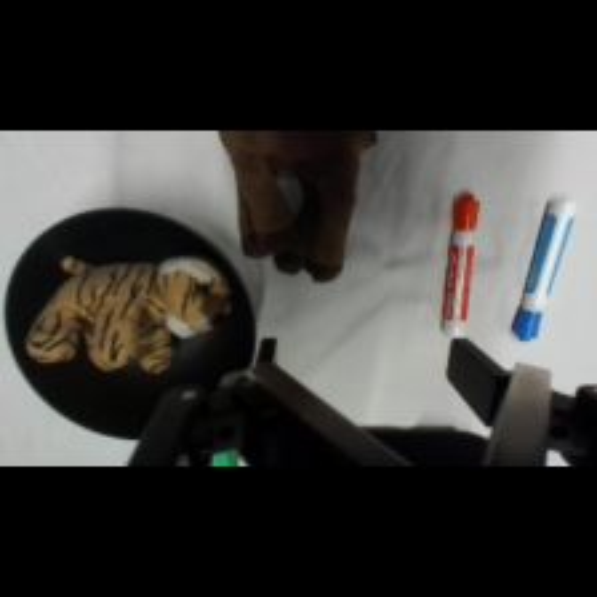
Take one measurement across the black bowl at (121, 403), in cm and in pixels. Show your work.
True span ~ 16.8 cm
Edge pixels: (25, 377), (217, 252)
Span in the image = sqrt((217 - 25)**2 + (377 - 252)**2) = 229 px
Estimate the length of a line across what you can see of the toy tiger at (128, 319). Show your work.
True span ~ 7.2 cm
Edge pixels: (128, 360), (130, 264)
Span in the image = sqrt((130 - 128)**2 + (360 - 264)**2) = 96 px
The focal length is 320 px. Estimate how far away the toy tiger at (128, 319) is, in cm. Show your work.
Depth = focal length * true span / span in the image = 320 * 7.2 / 96 = 24.0 cm
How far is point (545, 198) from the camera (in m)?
0.280
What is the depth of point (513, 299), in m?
0.302
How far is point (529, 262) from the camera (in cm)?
29.3
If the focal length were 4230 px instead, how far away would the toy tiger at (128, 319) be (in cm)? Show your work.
Depth = focal length * true span / span in the image = 4230 * 7.2 / 96 = 317.2 cm
